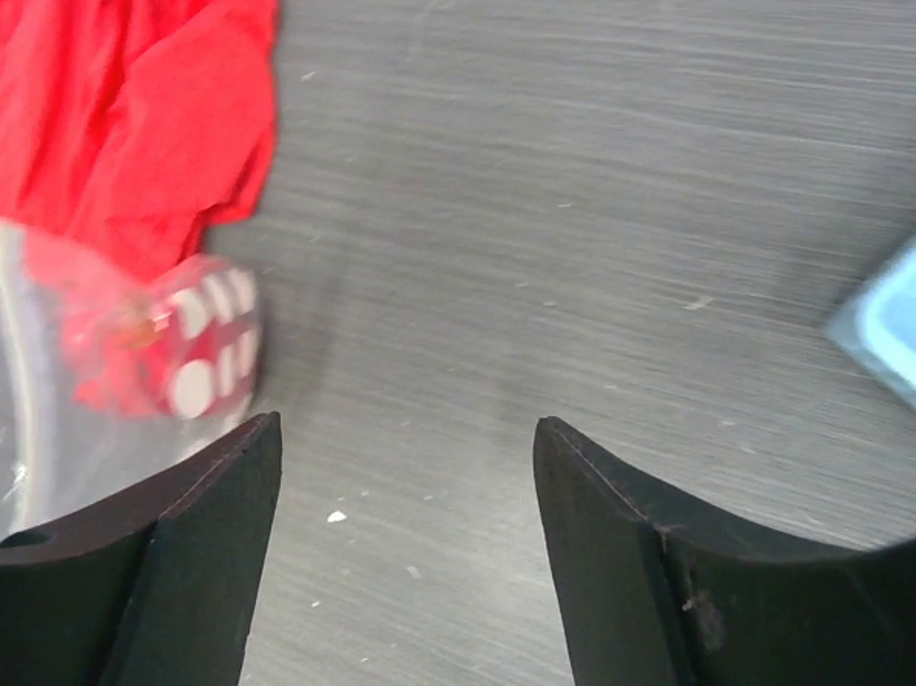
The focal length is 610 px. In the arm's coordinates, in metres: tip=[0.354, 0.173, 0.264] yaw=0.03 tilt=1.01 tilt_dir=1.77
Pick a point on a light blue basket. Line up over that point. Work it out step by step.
Light blue basket: pixel (873, 327)
Going straight down, the gripper lands at: (519, 425)
Gap right in the picture ≈ 0.166 m
Gap up in the picture ≈ 0.041 m
Picture right, in the arm's axes = (cos(yaw), sin(yaw)) = (cos(0.03), sin(0.03)) = (1.000, 0.030)
Picture up, in the arm's axes = (-sin(yaw), cos(yaw)) = (-0.030, 1.000)
Move = gap right * picture right + gap up * picture up = 0.166 * (1.000, 0.030) + 0.041 * (-0.030, 1.000) = (0.165, 0.046) m
New position = tip + move = (0.354, 0.173) + (0.165, 0.046) = (0.519, 0.219) m
Length of the move = sqrt(0.165^2 + 0.046^2) = 0.171 m
Lined up before moving (within 0.02 m)? 0.171 >= 0.02, so no
